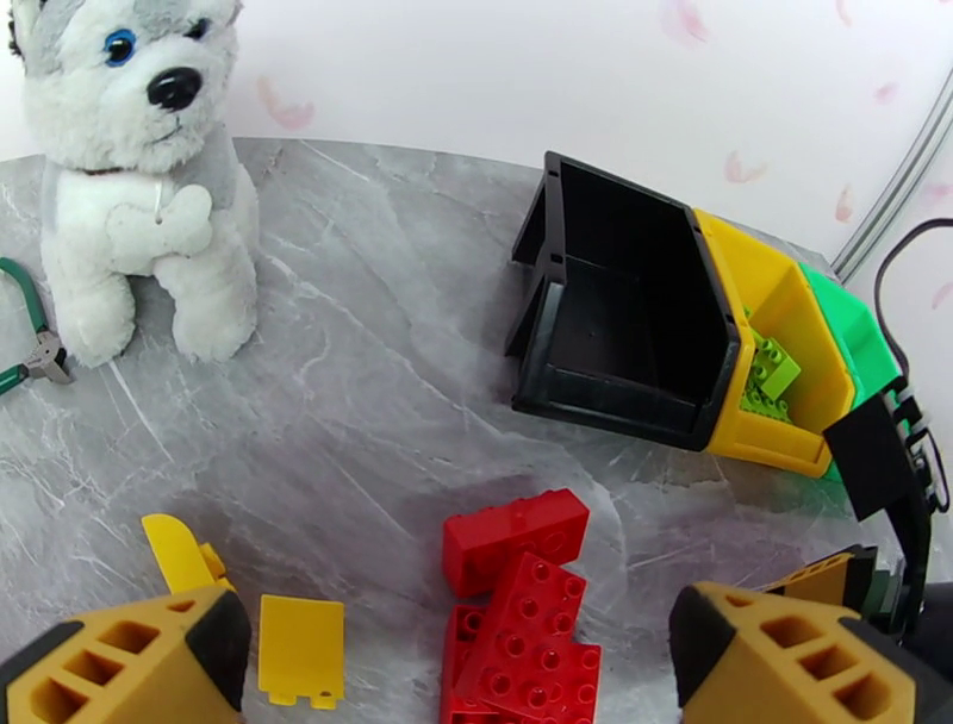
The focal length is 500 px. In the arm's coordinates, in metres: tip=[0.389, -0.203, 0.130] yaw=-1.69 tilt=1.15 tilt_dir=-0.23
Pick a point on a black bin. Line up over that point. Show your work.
Black bin: pixel (623, 341)
Spot straight below the gripper: (393, 659)
Gap right in the picture ≈ 0.144 m
Gap up in the picture ≈ 0.204 m
Picture right, in the arm's axes = (cos(yaw), sin(yaw)) = (cos(-1.69), sin(-1.69)) = (-0.119, -0.993)
Picture up, in the arm's axes = (-sin(yaw), cos(yaw)) = (0.993, -0.119)
Move = gap right × picture right + gap up × picture up = 0.144 × (-0.119, -0.993) + 0.204 × (0.993, -0.119) = (0.185, -0.167) m
Goal = tip + move = (0.389, -0.203) + (0.185, -0.167) = (0.574, -0.370) m
Distance to move = √(0.185² + (-0.167)²) = 0.249 m
Already lined up (within 0.02 m)? 0.249 ≥ 0.02, so no
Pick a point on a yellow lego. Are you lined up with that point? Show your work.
Yellow lego: pixel (299, 629)
Spot straight below the gripper: (393, 659)
Gap right in the picture ≈ -0.039 m
Gap up in the picture ≈ 0.005 m
Picture right, in the arm's axes = (cos(yaw), sin(yaw)) = (cos(-1.69), sin(-1.69)) = (-0.119, -0.993)
Picture up, in the arm's axes = (-sin(yaw), cos(yaw)) = (0.993, -0.119)
Move = gap right × picture right + gap up × picture up = -0.039 × (-0.119, -0.993) + 0.005 × (0.993, -0.119) = (0.010, 0.038) m
Goal = tip + move = (0.389, -0.203) + (0.010, 0.038) = (0.399, -0.165) m
Distance to move = √(0.010² + 0.038²) = 0.039 m
Lined up (within 0.02 m)? 0.039 ≥ 0.02, so no
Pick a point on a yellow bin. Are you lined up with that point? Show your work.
Yellow bin: pixel (762, 280)
Spot straight below the gripper: (393, 659)
Gap right in the picture ≈ 0.279 m
Gap up in the picture ≈ 0.263 m
Picture right, in the arm's axes = (cos(yaw), sin(yaw)) = (cos(-1.69), sin(-1.69)) = (-0.119, -0.993)
Picture up, in the arm's axes = (-sin(yaw), cos(yaw)) = (0.993, -0.119)
Move = gap right × picture right + gap up × picture up = 0.279 × (-0.119, -0.993) + 0.263 × (0.993, -0.119) = (0.228, -0.308) m
Goal = tip + move = (0.389, -0.203) + (0.228, -0.308) = (0.617, -0.511) m
Distance to move = √(0.228² + (-0.308)²) = 0.383 m
Lined up (within 0.02 m)? 0.383 ≥ 0.02, so no
